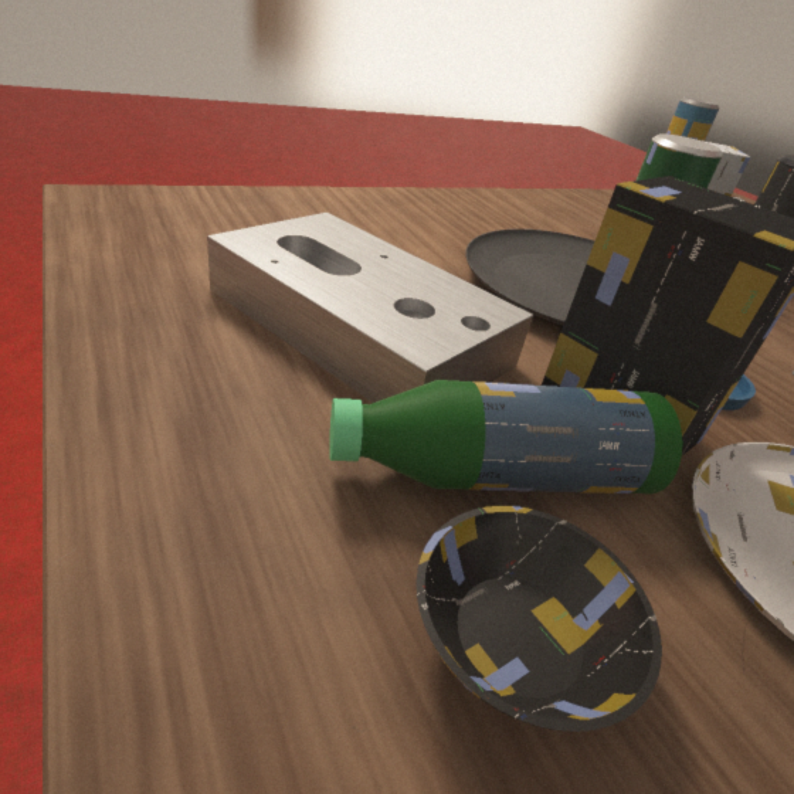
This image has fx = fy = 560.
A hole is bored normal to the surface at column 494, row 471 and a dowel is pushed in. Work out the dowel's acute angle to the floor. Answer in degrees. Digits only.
3

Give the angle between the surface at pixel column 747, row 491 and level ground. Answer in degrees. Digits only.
0

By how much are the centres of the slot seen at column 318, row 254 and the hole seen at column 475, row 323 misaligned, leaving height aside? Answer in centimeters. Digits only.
13

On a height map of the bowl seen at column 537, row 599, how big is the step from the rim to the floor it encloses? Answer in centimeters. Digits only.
2

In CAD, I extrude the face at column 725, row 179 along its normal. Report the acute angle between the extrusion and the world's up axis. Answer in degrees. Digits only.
90

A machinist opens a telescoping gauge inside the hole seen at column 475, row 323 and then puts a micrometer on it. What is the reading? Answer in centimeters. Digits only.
2

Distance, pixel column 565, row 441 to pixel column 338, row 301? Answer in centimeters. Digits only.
16

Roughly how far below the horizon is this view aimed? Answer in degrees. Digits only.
36

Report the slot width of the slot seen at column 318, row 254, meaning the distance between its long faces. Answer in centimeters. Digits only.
3

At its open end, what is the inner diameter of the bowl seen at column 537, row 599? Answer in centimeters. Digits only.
9

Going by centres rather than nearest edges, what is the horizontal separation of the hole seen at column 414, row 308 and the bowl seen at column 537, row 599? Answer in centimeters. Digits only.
20

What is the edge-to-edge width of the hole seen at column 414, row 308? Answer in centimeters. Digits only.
3

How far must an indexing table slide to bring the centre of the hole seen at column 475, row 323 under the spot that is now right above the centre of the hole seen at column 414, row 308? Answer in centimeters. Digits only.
4

